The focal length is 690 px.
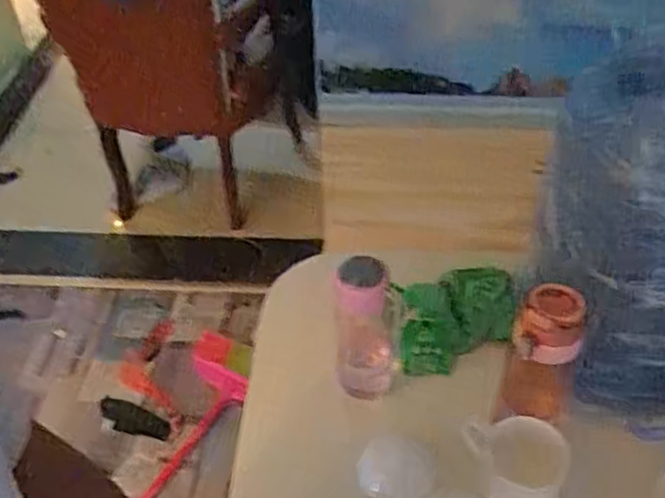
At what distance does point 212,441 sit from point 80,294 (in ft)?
2.242

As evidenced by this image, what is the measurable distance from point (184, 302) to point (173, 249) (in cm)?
42.9

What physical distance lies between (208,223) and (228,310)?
51.2 cm

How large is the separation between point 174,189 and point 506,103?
4.468 feet

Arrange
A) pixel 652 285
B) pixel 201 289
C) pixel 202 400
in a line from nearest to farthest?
pixel 652 285 → pixel 202 400 → pixel 201 289

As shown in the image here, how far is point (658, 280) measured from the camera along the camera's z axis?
27.29 inches

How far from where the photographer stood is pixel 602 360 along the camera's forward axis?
0.761 meters

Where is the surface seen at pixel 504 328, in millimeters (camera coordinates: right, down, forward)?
(238, 109, 948)

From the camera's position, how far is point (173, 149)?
2497 mm

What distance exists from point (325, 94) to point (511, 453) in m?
1.103

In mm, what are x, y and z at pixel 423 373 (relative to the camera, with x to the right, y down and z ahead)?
(119, 162, 893)

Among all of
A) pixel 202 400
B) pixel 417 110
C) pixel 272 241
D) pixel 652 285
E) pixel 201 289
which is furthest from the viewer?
pixel 272 241

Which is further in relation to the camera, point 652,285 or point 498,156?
point 498,156

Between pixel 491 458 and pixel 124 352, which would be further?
pixel 124 352

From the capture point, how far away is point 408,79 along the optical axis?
1462 millimetres

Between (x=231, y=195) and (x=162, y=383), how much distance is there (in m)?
0.741

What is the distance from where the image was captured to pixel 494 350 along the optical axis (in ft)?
2.913

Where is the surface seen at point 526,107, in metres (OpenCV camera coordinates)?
(0.410, -0.299, 1.449)

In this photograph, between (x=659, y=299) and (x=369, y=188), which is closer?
(x=659, y=299)

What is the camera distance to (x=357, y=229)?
196.0cm

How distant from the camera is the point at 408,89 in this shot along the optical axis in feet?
4.926

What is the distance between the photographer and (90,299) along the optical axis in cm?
209.1

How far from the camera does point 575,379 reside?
0.784 meters
